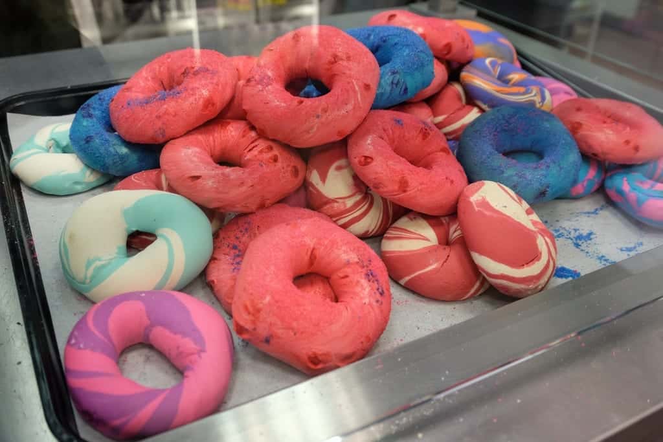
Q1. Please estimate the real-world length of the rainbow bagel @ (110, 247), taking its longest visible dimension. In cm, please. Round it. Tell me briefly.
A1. 11 cm or so.

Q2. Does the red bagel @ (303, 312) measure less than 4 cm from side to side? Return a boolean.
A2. False

